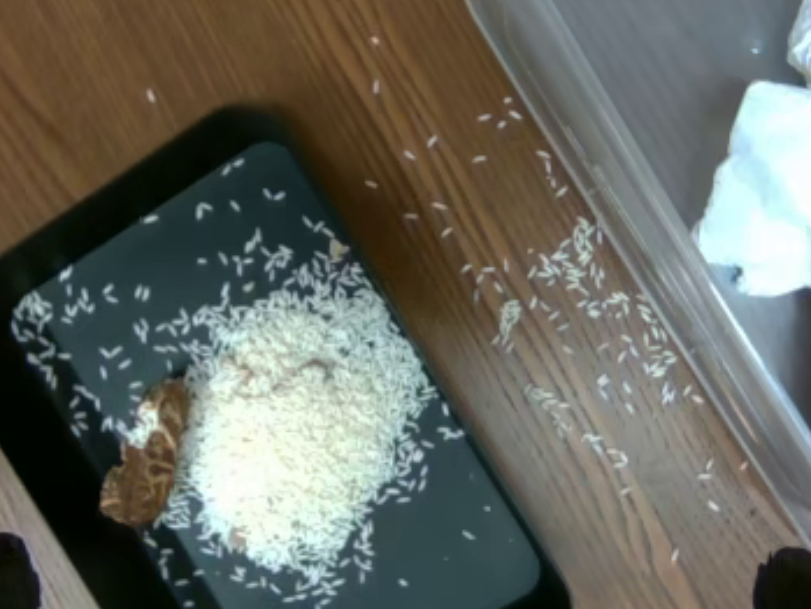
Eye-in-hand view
Required end-effector translation to the black tray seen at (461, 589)? That's 2.9 centimeters right, 20.5 centimeters down and 19.5 centimeters forward.
Fingertips to the brown food scrap seen at (135, 484): how far? 28.3 centimeters, roughly.
